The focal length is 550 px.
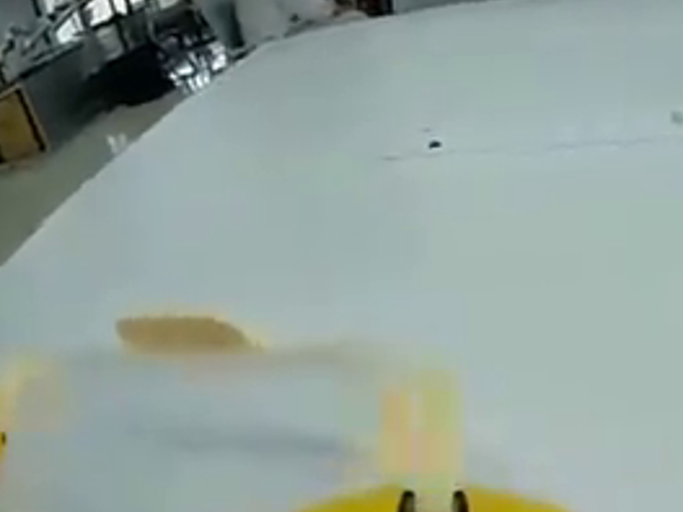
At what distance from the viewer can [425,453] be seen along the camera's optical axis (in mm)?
214

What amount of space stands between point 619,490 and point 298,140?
0.457 metres

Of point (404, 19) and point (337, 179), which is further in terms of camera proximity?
point (404, 19)

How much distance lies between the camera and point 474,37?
690 mm

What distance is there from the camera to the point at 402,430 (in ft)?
0.730

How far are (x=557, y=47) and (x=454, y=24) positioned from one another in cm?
24.0

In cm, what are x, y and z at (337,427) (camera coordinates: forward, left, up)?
(22.9, 0.3, -7.5)

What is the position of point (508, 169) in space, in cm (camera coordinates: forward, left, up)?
(39.2, -12.5, 6.5)

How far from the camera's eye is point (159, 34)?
4.593 metres

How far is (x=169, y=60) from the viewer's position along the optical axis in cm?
445.4

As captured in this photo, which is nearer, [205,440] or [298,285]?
[205,440]

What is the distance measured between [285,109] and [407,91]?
160mm

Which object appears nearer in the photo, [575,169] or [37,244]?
[575,169]

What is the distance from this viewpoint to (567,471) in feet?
0.645

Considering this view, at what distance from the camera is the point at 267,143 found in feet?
1.893

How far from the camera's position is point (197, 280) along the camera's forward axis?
40.1cm

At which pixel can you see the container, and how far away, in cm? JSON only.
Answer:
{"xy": [203, 443], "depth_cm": 25.0}

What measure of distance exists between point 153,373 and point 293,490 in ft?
0.452
